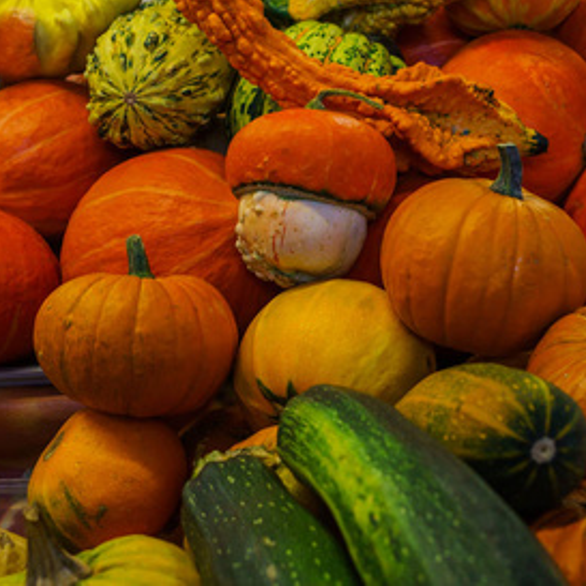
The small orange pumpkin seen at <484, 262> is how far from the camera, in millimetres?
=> 856
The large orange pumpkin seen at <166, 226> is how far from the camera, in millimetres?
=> 988
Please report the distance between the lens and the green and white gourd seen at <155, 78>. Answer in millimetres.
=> 1044
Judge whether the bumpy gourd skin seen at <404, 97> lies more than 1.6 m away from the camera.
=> No
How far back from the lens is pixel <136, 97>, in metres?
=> 1.045
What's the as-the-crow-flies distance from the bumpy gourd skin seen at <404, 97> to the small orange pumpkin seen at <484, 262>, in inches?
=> 7.4
